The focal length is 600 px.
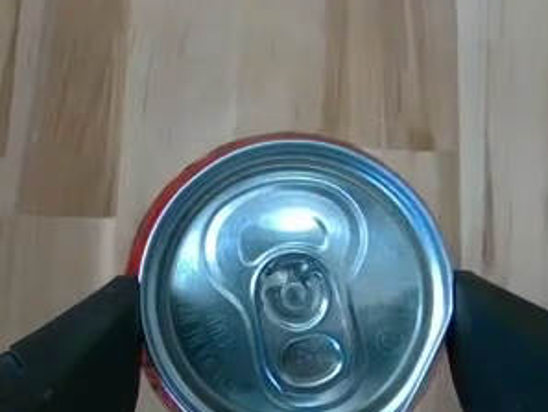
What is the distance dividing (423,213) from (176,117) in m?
0.146

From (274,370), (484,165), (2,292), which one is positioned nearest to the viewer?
(274,370)

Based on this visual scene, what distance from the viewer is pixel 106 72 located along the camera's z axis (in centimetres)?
23.1

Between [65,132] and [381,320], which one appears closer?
[381,320]

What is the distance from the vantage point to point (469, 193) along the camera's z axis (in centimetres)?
23.6

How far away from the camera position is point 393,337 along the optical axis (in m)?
0.101

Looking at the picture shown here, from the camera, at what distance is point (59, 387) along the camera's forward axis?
6.6 cm

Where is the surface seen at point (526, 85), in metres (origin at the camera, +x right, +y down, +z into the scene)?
(0.100, -0.048, 0.243)

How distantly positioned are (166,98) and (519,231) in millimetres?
146

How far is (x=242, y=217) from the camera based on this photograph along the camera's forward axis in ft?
0.337

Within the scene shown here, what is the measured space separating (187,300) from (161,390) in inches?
0.62

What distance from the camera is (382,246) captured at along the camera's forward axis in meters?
0.103

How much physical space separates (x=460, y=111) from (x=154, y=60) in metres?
0.123

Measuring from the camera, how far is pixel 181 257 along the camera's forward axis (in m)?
0.102

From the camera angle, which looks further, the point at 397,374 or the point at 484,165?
the point at 484,165

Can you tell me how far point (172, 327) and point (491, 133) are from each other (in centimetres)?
18.0

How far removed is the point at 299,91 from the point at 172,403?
0.159 m

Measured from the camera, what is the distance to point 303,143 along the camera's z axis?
10.5 centimetres

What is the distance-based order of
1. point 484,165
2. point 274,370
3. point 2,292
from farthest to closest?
1. point 484,165
2. point 2,292
3. point 274,370

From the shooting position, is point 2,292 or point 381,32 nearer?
point 2,292

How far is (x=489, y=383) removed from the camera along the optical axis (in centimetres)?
9.0

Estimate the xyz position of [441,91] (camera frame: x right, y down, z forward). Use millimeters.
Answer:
(66, -45, 240)

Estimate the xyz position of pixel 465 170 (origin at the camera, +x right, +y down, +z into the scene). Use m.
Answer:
(0.074, -0.014, 0.237)
